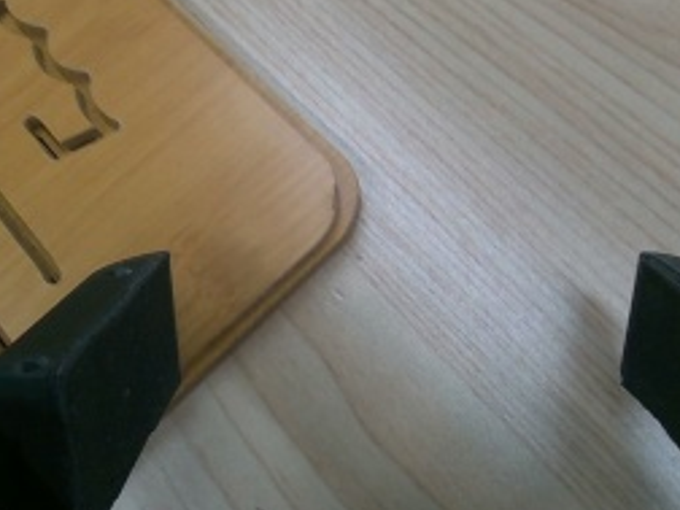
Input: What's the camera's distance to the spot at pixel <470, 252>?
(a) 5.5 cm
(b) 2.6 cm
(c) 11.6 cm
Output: c
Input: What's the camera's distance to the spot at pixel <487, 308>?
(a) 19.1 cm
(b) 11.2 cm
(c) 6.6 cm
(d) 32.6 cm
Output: b
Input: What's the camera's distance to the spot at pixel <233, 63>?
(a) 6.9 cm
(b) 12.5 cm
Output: b
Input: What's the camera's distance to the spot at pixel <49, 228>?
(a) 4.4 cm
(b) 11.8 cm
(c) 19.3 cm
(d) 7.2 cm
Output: b
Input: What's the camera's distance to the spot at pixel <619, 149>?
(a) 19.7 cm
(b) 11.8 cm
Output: b
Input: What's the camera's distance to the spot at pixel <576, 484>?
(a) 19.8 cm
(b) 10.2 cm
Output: b
